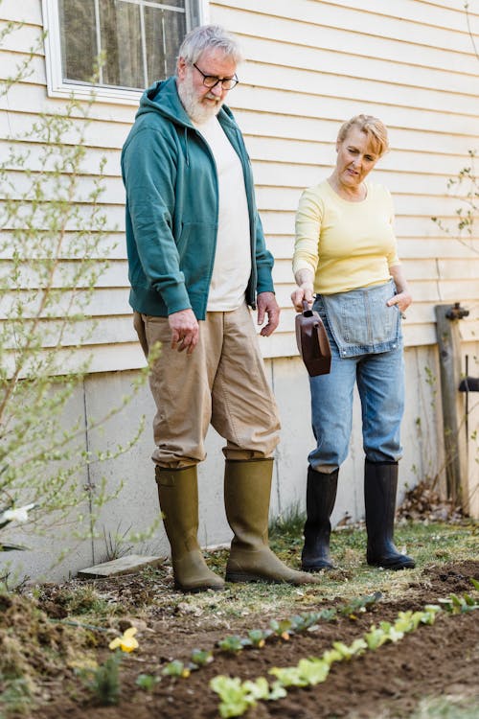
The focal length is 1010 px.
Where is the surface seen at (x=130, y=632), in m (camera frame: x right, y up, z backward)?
(-0.32, -0.80, -2.97)

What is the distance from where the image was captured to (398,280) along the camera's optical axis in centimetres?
436

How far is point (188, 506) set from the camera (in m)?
3.84

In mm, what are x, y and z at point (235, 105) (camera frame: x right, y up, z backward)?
(-22, 1293, -5133)

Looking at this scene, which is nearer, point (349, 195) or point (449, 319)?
point (349, 195)

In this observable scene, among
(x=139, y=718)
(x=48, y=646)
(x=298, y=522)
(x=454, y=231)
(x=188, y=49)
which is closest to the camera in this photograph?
(x=139, y=718)

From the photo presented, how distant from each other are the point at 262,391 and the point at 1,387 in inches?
39.9

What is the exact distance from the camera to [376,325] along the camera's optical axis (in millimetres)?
4152

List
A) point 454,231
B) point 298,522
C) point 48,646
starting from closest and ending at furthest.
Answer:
point 48,646 < point 298,522 < point 454,231

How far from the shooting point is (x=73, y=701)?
2504 mm

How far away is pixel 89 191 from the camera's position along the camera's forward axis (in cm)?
447

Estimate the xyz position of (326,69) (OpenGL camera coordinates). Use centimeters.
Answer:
(48, 162, -562)

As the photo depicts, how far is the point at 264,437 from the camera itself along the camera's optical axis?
399 centimetres

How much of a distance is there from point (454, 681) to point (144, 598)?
4.56ft

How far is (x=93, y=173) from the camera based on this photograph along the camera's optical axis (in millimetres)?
4488

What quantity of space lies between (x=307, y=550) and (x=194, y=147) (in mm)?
1741

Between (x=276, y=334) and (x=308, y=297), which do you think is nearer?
(x=308, y=297)

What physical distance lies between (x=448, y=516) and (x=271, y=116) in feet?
8.60

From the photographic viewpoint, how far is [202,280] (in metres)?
3.78

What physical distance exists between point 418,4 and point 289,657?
4700mm

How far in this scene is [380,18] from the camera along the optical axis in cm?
598

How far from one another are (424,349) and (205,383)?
2844mm

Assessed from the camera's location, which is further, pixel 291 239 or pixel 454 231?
pixel 454 231
